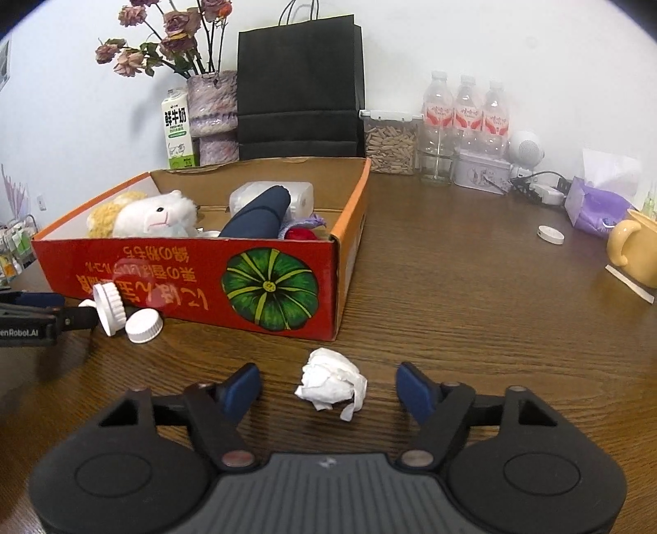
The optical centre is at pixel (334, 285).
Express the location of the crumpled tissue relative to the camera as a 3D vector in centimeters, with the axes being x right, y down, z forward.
0.1, 4.1, 14.2
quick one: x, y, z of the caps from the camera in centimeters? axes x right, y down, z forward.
-15.4, 1.2, 18.7
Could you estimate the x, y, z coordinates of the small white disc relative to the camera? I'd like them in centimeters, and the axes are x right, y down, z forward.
29.3, -8.1, 32.1
